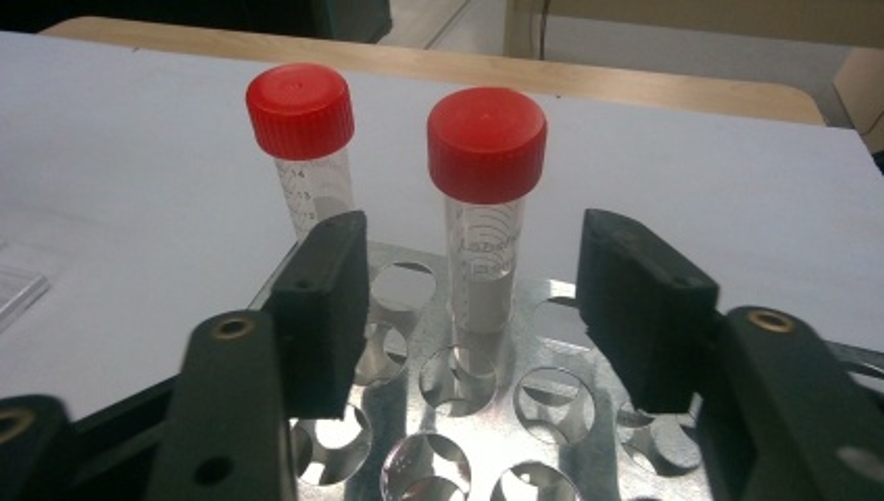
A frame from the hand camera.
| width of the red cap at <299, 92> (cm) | 2.0 |
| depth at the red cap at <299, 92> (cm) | 9.1 |
